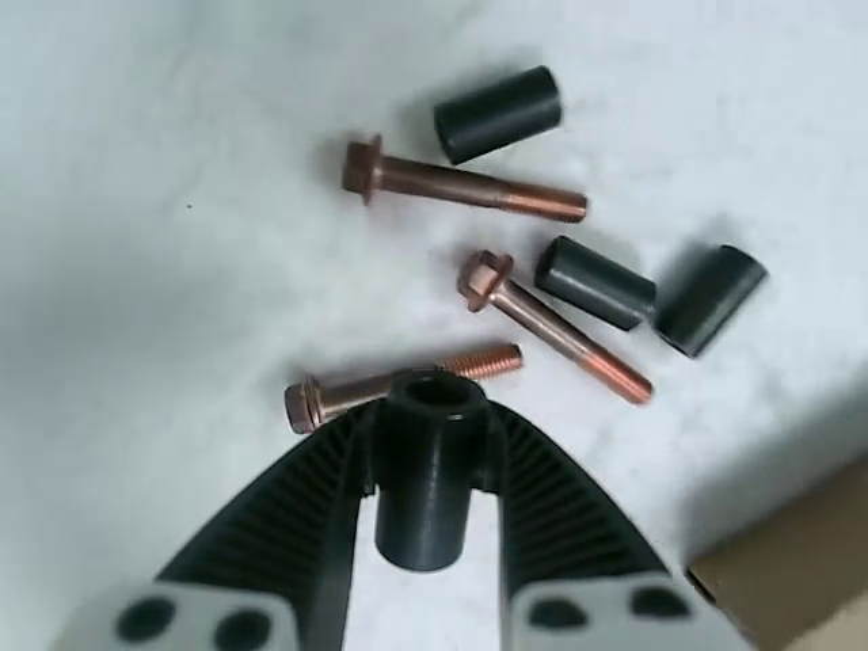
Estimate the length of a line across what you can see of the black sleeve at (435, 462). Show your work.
Real size ≈ 4.3 cm
Edge pixels: (435, 369), (435, 570)
Size in the image = 570 − 369 = 201 px
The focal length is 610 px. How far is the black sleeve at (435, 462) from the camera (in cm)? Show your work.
Distance = focal length × real size / size in the image = 610 × 4.3 / 201 = 13.0 cm
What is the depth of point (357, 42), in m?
0.17
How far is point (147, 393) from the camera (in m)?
0.19
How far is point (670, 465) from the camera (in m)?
0.21
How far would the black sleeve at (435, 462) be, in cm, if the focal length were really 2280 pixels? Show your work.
Distance = focal length × real size / size in the image = 2280 × 4.3 / 201 = 48.8 cm
